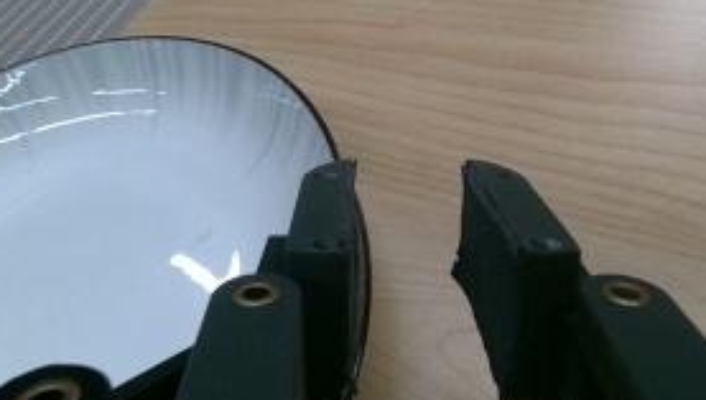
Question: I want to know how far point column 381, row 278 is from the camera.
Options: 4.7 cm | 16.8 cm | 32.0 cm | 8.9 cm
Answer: 16.8 cm

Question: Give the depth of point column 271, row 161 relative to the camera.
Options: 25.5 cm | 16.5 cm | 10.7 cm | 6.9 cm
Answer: 16.5 cm

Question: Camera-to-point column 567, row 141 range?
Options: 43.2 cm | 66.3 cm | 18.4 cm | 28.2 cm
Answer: 18.4 cm

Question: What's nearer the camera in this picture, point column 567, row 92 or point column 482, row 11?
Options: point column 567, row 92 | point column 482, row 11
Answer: point column 567, row 92

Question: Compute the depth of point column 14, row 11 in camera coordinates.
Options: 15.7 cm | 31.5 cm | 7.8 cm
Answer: 31.5 cm

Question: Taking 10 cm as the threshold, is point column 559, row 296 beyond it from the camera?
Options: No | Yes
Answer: No

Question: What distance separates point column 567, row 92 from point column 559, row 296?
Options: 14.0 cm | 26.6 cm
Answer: 14.0 cm

